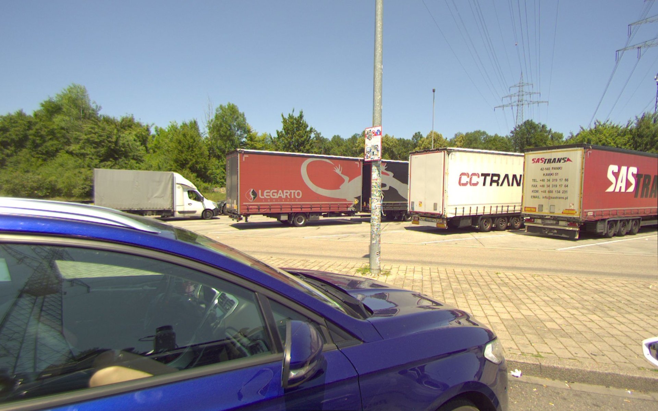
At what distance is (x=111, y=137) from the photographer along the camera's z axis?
117 feet

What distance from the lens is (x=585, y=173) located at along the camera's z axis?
1441 centimetres

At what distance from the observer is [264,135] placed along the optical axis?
45.4 metres

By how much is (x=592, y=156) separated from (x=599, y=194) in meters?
1.87

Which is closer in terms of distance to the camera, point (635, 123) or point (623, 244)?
point (623, 244)

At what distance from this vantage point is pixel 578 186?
1419 cm

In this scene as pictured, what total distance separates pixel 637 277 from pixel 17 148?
52689mm

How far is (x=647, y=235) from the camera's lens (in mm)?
15594

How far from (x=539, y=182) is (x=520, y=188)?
87 cm

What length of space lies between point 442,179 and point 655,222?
15049 millimetres

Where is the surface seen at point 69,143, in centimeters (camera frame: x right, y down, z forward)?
(-3337, -784, 4288)

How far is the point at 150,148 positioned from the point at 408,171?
37.3 metres

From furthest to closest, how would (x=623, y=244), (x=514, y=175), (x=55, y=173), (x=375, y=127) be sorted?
(x=55, y=173)
(x=514, y=175)
(x=623, y=244)
(x=375, y=127)

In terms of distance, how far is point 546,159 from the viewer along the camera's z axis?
15.4 meters

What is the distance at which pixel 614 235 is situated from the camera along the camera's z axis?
51.5 ft

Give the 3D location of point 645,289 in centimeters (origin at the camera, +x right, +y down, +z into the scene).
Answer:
(519, 130, 557)

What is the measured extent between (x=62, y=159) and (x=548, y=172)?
42.8 metres

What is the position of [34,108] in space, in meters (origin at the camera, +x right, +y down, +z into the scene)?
(-37.06, -11.95, 42.14)

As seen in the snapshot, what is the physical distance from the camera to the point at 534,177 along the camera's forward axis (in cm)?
1581

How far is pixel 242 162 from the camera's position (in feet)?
56.9

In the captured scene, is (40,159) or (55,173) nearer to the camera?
(55,173)

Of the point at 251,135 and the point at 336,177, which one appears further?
the point at 251,135

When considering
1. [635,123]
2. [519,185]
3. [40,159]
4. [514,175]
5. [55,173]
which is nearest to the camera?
[519,185]
